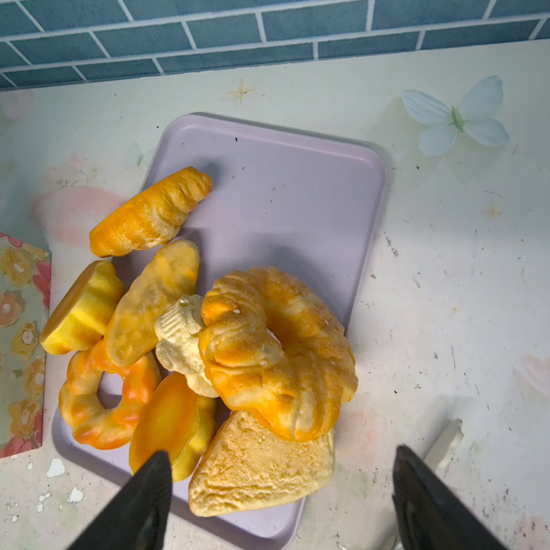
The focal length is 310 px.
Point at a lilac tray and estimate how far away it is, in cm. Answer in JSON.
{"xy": [289, 211], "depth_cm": 34.3}
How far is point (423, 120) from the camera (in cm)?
34.6
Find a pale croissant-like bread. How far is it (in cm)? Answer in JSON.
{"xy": [145, 222], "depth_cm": 30.2}
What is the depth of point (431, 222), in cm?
32.1
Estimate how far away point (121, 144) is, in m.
0.40
